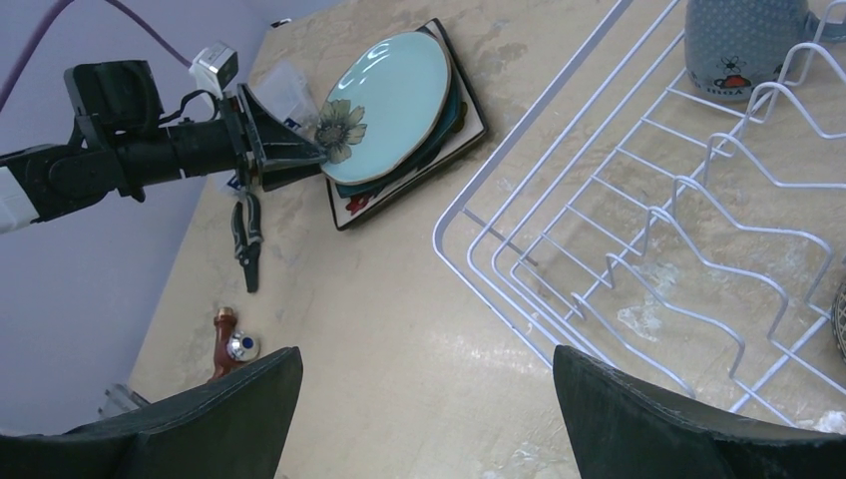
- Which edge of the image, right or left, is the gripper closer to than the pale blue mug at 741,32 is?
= left
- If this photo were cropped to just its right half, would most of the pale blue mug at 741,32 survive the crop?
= yes
